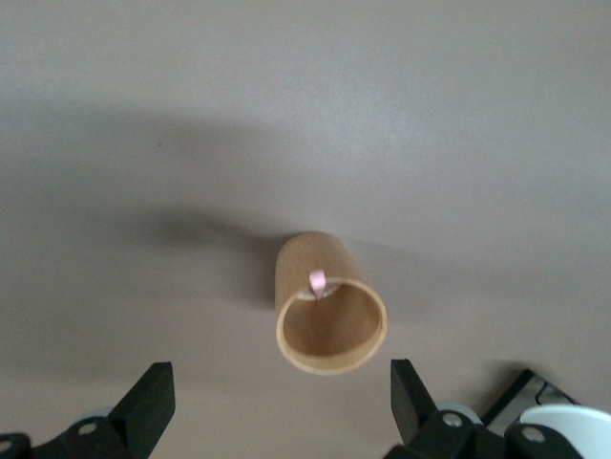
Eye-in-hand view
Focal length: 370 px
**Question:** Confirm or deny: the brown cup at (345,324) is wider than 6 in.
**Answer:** nope

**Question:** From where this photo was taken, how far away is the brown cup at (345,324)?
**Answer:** 13 in.

